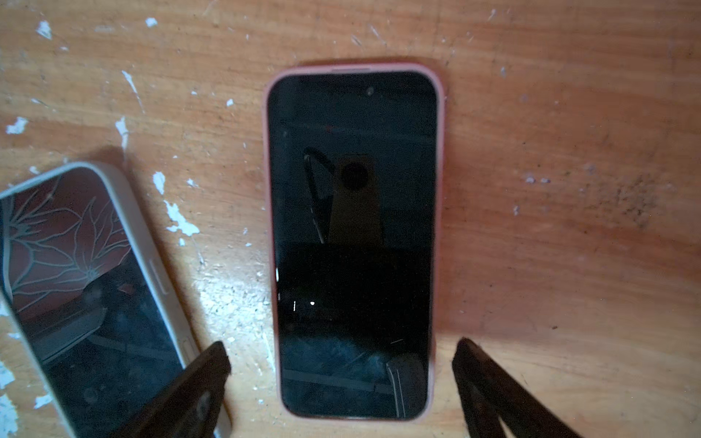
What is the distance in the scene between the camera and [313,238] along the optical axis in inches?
4.52

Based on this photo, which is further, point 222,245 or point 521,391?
point 222,245

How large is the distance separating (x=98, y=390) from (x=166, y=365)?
3.9 cm

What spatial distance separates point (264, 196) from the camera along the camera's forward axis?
0.384 feet

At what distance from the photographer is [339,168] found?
110 millimetres

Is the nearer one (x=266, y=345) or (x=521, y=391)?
(x=521, y=391)

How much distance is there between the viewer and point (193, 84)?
0.368 ft

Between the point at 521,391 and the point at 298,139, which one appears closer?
the point at 521,391

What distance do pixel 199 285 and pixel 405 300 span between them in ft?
0.334

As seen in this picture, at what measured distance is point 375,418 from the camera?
126 millimetres

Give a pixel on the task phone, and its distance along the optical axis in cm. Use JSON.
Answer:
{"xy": [352, 243], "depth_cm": 11.4}

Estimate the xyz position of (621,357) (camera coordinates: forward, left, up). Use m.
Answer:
(0.119, -0.135, -0.066)

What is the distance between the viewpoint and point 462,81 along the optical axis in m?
0.108

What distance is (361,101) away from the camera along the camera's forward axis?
106 millimetres

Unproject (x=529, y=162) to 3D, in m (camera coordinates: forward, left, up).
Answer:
(0.110, -0.084, 0.021)

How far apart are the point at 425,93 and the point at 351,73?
32 mm

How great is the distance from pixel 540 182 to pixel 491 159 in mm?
24

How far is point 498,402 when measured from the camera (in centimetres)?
7.0
